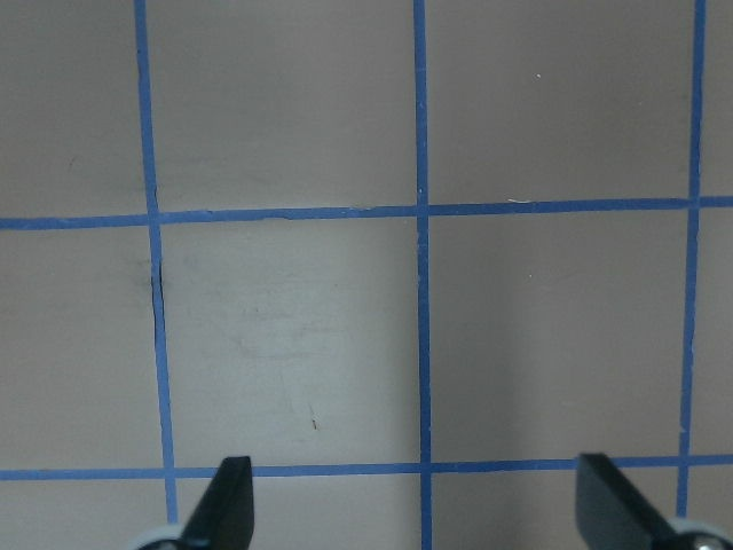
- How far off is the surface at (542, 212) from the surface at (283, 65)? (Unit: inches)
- Around 10.3 inches, point to point.
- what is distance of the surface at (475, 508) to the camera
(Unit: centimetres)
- It's roughly 49.9 centimetres from the lens.
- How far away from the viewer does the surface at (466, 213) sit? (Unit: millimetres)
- Roughly 472 millimetres from the viewpoint.
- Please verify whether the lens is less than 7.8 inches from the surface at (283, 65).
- Nope
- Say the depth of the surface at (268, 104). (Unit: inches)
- That's 18.2 inches.
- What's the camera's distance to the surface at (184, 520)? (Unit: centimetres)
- Close to 50.3 centimetres.
